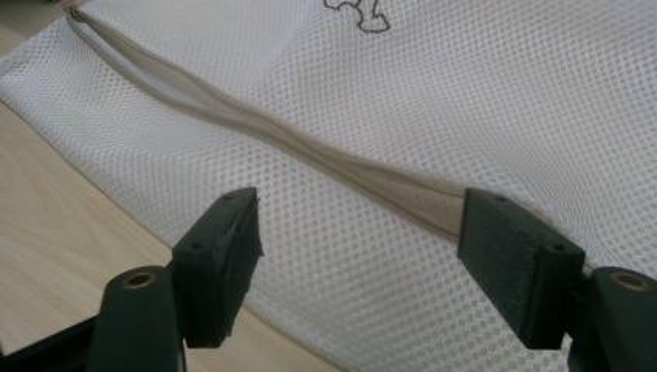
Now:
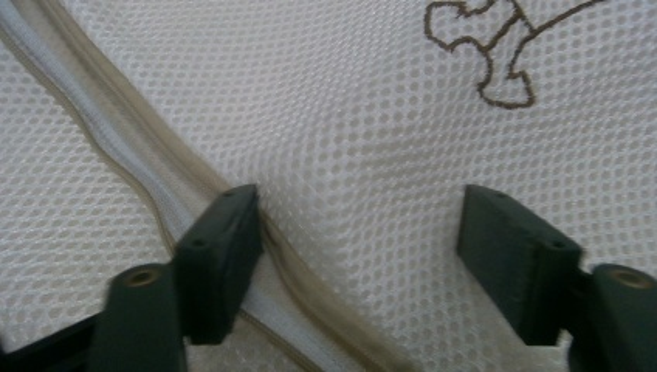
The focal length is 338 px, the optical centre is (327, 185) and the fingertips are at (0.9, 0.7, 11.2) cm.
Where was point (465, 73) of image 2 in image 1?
[347, 18]
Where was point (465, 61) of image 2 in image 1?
[346, 12]
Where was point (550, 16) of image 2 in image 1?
out of view
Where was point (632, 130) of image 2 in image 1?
[445, 32]
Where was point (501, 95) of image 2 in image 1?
[371, 26]
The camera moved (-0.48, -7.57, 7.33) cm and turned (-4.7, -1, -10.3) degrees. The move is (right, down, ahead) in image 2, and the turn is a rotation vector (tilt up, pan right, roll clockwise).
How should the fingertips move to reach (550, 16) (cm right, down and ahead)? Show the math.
Match in image 1: out of view, so can't triangulate
Depth ≈ 12.1 cm
Right of the camera = (x − centre x) × depth / focal length = (550 − 327) × 12.1 / 338 = 8.0 cm
Down from the camera = (y − centre y) × depth / focal length = (16 − 185) × 12.1 / 338 = -6.0 cm
From the fingertips = (right, down, depth) − fingertips = (8.0, -6.0, 12.1) − (0.9, 0.7, 11.2) = (7.1, -6.7, 0.9) cm
Is that point where the fingertips would close? no
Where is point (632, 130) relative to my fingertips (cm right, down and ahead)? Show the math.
Match in image 1: (445, 32)
Lens distortion: small
Without the rotation = (445, 32) rotated by (4.7, 1, 10.3) degrees = (486, 22)
Shift in x = 486 − 632 = -146 px
Pixels from centre = 486 − 327 = 159 px
Depth = (focal length × move right − pixels from centre × move ahead) / shift = (338 × (-0.48) − 159 × 7.33) / (-146) = (-162.24 − 1165.47) / (-146) = -1327.71 / (-146) = 9.1 cm
Right of the camera = (x − centre x) × depth / focal length = (632 − 327) × 9.1 / 338 = 8.2 cm
Down from the camera = (y − centre y) × depth / focal length = (130 − 185) × 9.1 / 338 = -1.5 cm
From the fingertips = (right, down, depth) − fingertips = (8.2, -1.5, 9.1) − (0.9, 0.7, 11.2) = (7.3, -2.2, -2.1) cm
Is that point where the fingertips would close? no
